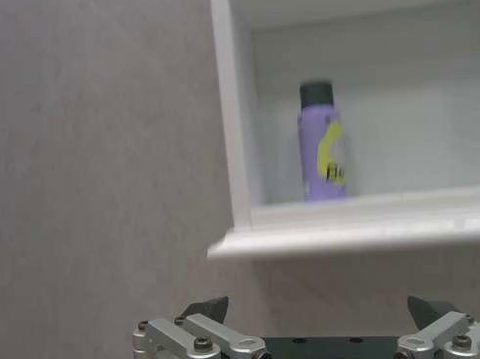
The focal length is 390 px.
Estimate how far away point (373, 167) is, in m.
0.45
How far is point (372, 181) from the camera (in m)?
0.45
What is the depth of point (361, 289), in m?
0.47
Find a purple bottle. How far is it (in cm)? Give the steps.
Location: (320, 126)
Edge pixels: (300, 142), (340, 139)
Span in the image = √((340 − 300)² + (142 − 139)²) = 40 px
Actual span ≈ 4.1 cm
Distance from the camera = focal length × actual span ÷ span in the image = 390 × 4.1 ÷ 40 = 40.0 cm
